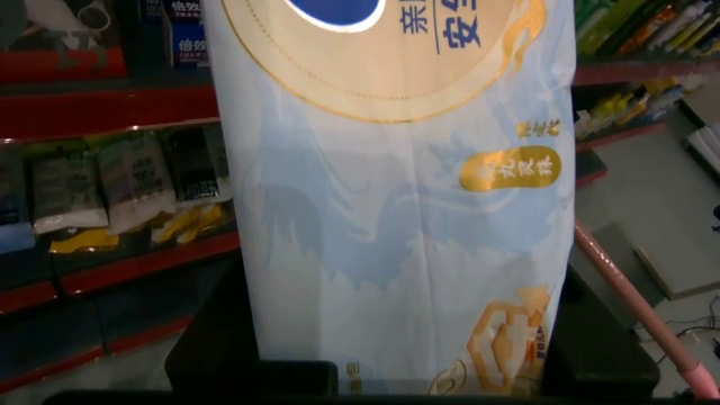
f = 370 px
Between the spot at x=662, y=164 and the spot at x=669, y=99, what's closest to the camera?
spot at x=669, y=99
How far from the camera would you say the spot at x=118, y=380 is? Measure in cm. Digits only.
92.4
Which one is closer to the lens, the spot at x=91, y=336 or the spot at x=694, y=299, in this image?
spot at x=91, y=336
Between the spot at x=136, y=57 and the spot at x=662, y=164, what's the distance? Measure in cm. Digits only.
286.1
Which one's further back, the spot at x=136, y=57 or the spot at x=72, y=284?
spot at x=72, y=284
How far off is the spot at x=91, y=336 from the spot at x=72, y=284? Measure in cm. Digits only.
38.3
